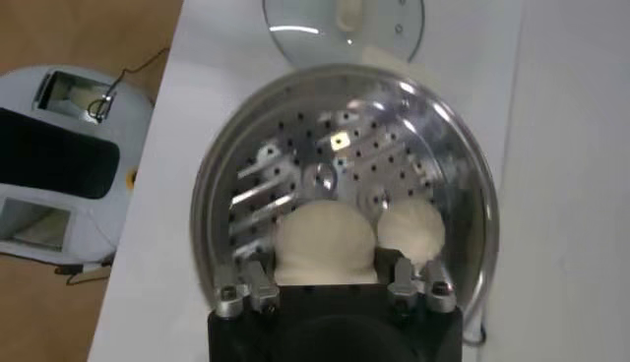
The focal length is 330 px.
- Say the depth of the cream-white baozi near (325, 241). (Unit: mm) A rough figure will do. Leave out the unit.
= 227
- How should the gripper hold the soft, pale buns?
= Gently, without squashing them
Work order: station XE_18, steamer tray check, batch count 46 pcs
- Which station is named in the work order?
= XE_18
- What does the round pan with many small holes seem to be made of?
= It seems to be made of shiny metal.
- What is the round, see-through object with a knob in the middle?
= A pot lid
